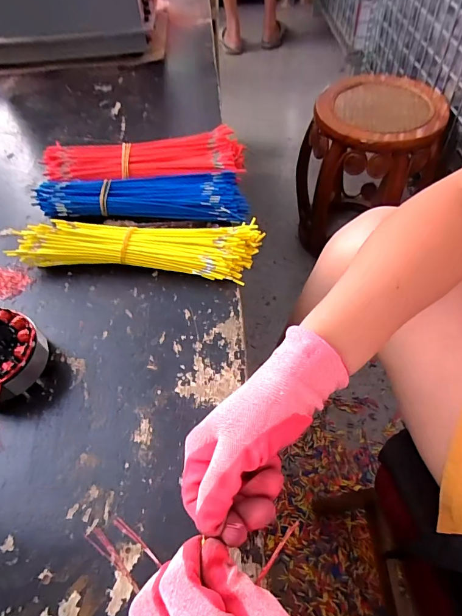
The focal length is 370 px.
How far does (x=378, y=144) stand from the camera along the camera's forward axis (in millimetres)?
922

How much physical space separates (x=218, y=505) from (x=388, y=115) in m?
1.010

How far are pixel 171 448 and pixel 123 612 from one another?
0.120 metres

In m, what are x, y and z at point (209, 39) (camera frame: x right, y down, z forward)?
(-0.038, -0.484, 0.814)

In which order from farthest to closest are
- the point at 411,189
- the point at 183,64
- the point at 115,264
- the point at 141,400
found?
the point at 411,189 → the point at 183,64 → the point at 115,264 → the point at 141,400

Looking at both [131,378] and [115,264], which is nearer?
[131,378]

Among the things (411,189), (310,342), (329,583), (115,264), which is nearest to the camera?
(310,342)

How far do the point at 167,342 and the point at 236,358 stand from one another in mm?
73

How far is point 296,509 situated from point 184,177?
0.680 meters

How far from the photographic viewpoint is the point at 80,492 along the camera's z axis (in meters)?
0.283

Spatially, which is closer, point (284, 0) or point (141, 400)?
point (141, 400)

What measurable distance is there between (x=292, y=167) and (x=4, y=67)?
3.241 feet

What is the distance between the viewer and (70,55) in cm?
75.4

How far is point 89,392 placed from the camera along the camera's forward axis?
1.121ft

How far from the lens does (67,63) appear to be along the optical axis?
0.758 metres

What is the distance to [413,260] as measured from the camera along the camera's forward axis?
0.916 ft

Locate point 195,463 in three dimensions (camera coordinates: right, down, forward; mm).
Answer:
(-23, 104, 230)

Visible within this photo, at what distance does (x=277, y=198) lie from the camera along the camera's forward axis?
55.28 inches

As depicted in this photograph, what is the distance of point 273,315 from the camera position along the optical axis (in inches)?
42.88

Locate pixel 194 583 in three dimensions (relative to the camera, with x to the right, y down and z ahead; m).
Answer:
(-0.018, 0.141, 0.167)

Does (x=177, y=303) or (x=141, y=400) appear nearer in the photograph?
(x=141, y=400)

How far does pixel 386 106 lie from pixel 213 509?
41.52 inches

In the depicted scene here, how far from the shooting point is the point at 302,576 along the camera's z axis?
26.05 inches
